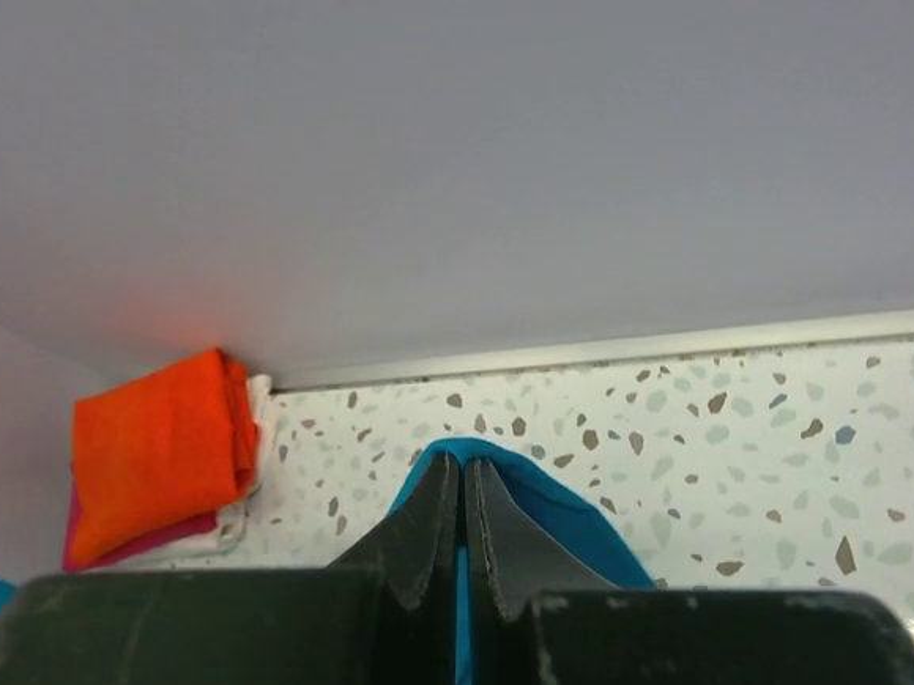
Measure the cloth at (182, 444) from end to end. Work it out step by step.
True span ≈ 21.3 cm
Opposite edges: (77, 486), (251, 417)
Apparent span = √((251 − 77)² + (486 − 417)²) = 187 px
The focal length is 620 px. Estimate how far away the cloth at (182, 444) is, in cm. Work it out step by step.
Distance = focal length × true span ÷ apparent span = 620 × 21.3 ÷ 187 = 70.6 cm
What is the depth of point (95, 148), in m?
0.43
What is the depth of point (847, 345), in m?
0.49
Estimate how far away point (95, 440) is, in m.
0.71
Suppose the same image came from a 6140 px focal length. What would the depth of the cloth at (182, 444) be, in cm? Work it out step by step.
Distance = focal length × true span ÷ apparent span = 6140 × 21.3 ÷ 187 = 699.4 cm
